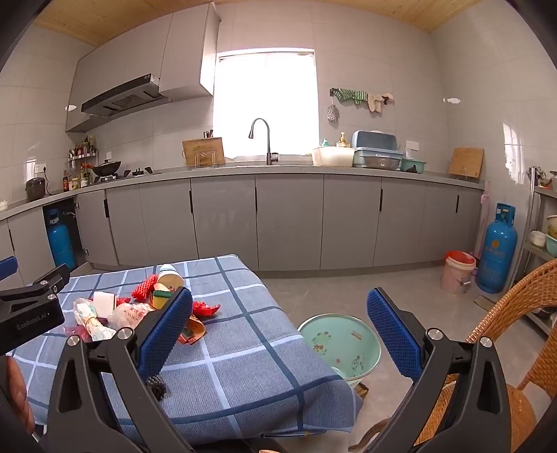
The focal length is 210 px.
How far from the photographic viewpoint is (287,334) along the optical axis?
0.359 meters

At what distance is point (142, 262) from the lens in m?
1.446

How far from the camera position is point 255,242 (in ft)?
4.602

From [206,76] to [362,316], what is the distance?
6.788 ft

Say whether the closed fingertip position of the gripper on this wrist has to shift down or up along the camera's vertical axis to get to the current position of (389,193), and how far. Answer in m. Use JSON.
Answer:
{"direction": "up", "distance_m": 0.278}

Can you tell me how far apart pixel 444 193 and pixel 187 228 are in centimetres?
193.4

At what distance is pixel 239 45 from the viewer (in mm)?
1457

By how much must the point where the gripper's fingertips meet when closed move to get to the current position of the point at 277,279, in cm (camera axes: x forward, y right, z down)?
(136.2, -0.9, 31.8)

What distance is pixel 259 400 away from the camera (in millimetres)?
227

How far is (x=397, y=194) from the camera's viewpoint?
131.2 cm

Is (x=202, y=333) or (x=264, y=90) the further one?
(x=264, y=90)

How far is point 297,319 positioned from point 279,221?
61.3cm

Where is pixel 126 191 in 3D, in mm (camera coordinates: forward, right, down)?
(1284, -1125, -279)

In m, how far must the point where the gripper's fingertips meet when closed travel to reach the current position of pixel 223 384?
0.241

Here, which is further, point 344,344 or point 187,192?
point 187,192

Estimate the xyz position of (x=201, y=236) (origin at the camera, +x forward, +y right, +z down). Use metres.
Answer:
(1.387, -0.526, 0.051)

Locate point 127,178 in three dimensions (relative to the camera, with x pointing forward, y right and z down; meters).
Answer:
(1.259, -1.105, -0.370)

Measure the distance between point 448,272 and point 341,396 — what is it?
4.551ft

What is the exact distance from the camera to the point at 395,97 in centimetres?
158.7

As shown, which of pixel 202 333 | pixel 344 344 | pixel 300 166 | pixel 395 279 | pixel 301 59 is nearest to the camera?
pixel 202 333

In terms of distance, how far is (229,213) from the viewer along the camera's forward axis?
4.409 feet

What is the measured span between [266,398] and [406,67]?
2673 mm

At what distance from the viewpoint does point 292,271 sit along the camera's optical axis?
1.476 metres

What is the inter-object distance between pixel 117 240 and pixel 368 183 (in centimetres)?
194.2

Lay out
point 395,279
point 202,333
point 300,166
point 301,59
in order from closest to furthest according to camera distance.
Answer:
point 202,333
point 300,166
point 395,279
point 301,59

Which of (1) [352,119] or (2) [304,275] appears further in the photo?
(1) [352,119]

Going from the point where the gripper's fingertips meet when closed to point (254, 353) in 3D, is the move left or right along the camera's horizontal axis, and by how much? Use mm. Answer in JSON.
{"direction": "left", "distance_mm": 42}
